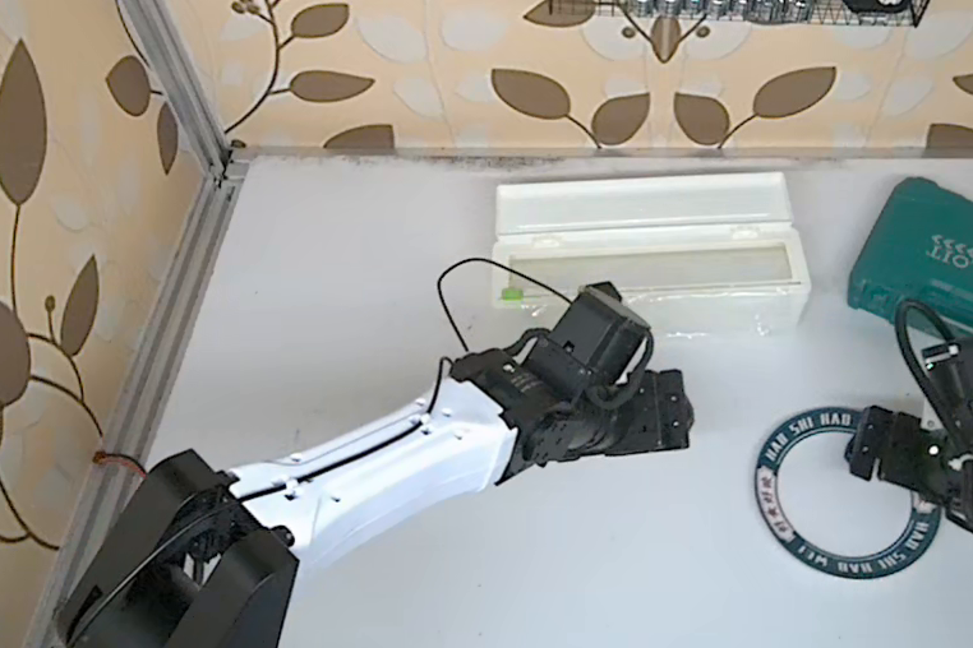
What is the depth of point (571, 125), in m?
1.239
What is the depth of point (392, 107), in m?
1.208
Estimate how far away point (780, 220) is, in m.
1.065
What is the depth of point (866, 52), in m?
1.144
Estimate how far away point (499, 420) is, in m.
0.594
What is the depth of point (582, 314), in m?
0.680
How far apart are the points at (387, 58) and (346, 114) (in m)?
0.107
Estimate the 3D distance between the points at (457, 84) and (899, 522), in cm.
72.3
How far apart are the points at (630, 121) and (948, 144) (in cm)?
42.9
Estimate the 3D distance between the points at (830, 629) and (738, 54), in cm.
65.4
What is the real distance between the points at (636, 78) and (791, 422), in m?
0.466
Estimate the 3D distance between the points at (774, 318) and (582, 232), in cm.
23.0
